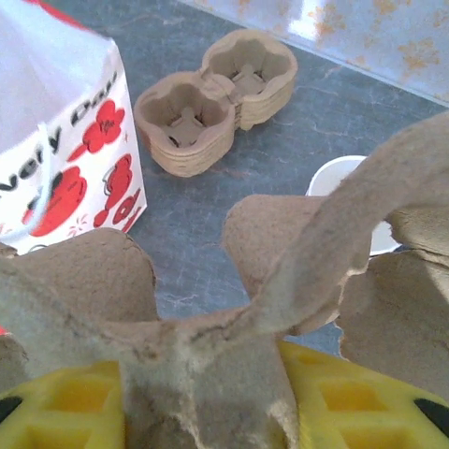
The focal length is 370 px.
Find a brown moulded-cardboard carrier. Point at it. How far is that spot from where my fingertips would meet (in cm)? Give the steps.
Where the fingertips would meet: at (217, 358), depth ~ 9.3 cm
Brown moulded-cardboard carrier: at (188, 116), depth ~ 47.0 cm
Forward = object depth - fingertip depth = 47.0 - 9.3 = 37.7 cm
Right of the fingertips ~ -3.6 cm
Down from the fingertips ~ -17.0 cm
Total distance = sqrt(forward**2 + right**2 + down**2) = sqrt(37.7**2 + (-3.6)**2 + (-17.0)**2) = 41.5 cm
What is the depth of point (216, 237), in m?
0.455
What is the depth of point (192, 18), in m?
0.605
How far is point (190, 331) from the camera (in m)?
0.069
